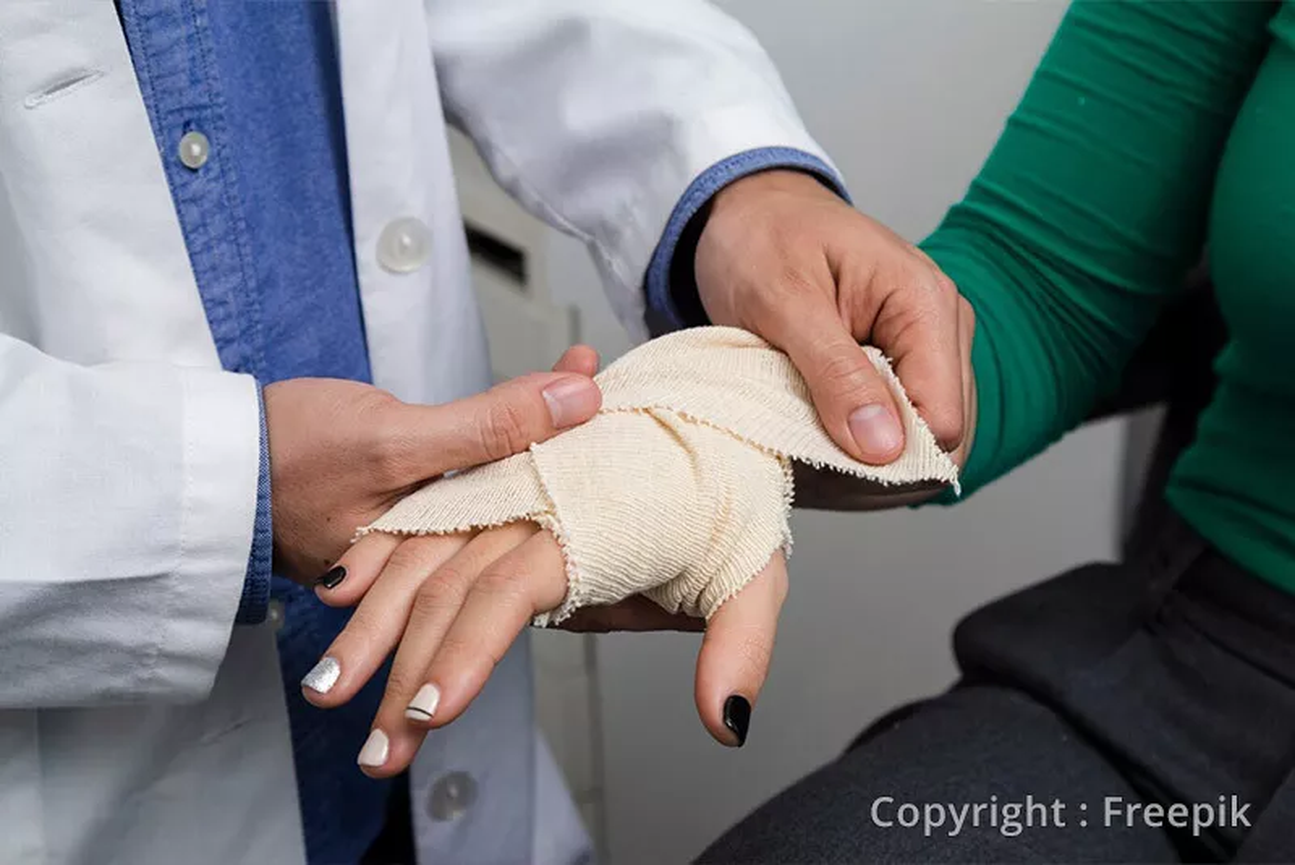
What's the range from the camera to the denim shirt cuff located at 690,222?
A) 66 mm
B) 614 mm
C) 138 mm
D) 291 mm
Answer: B
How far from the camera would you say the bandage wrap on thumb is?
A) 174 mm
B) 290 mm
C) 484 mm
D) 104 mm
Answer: C
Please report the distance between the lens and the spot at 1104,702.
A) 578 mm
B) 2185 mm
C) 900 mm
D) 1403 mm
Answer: A
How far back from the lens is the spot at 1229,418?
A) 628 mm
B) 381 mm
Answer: A
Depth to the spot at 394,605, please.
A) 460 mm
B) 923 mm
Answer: A
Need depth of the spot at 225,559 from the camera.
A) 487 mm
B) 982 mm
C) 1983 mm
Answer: A
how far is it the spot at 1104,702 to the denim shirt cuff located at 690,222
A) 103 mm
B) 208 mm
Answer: B
